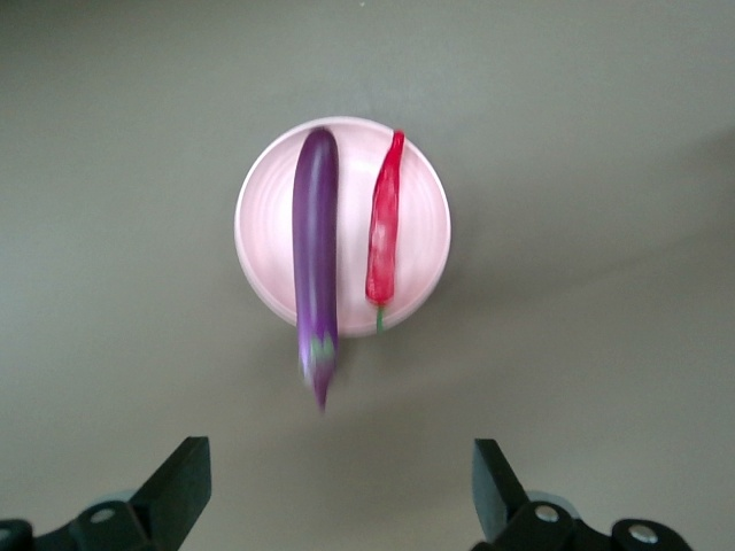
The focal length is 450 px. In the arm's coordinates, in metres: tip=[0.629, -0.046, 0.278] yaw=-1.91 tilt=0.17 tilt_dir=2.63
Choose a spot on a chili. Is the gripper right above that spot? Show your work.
Chili: pixel (384, 230)
Going straight down, the gripper lands at: (367, 278)
Error right in the image ≈ 0.016 m
Error up in the image ≈ 0.045 m
Image right, in the arm's axes = (cos(yaw), sin(yaw)) = (cos(-1.91), sin(-1.91)) = (-0.333, -0.943)
Image up, in the arm's axes = (-sin(yaw), cos(yaw)) = (0.943, -0.333)
Move = error right × image right + error up × image up = 0.016 × (-0.333, -0.943) + 0.045 × (0.943, -0.333) = (0.037, -0.030) m
Target = tip + move = (0.629, -0.046) + (0.037, -0.030) = (0.666, -0.076) m
Length of the move = √(0.037² + (-0.030)²) = 0.048 m
Lined up (within 0.02 m)? 0.048 ≥ 0.02, so no
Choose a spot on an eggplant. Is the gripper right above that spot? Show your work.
Eggplant: pixel (316, 241)
Going straight down, the gripper lands at: (367, 278)
Error right in the image ≈ -0.043 m
Error up in the image ≈ 0.037 m
Image right, in the arm's axes = (cos(yaw), sin(yaw)) = (cos(-1.91), sin(-1.91)) = (-0.333, -0.943)
Image up, in the arm's axes = (-sin(yaw), cos(yaw)) = (0.943, -0.333)
Move = error right × image right + error up × image up = -0.043 × (-0.333, -0.943) + 0.037 × (0.943, -0.333) = (0.049, 0.028) m
Target = tip + move = (0.629, -0.046) + (0.049, 0.028) = (0.678, -0.018) m
Length of the move = √(0.049² + 0.028²) = 0.056 m
Lined up (within 0.02 m)? 0.056 ≥ 0.02, so no
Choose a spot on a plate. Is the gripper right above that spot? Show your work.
Plate: pixel (264, 230)
Going straight down, the gripper lands at: (367, 278)
Error right in the image ≈ -0.097 m
Error up in the image ≈ 0.043 m
Image right, in the arm's axes = (cos(yaw), sin(yaw)) = (cos(-1.91), sin(-1.91)) = (-0.333, -0.943)
Image up, in the arm's axes = (-sin(yaw), cos(yaw)) = (0.943, -0.333)
Move = error right × image right + error up × image up = -0.097 × (-0.333, -0.943) + 0.043 × (0.943, -0.333) = (0.073, 0.077) m
Target = tip + move = (0.629, -0.046) + (0.073, 0.077) = (0.702, 0.031) m
Length of the move = √(0.073² + 0.077²) = 0.106 m
Lined up (within 0.02 m)? 0.106 ≥ 0.02, so no
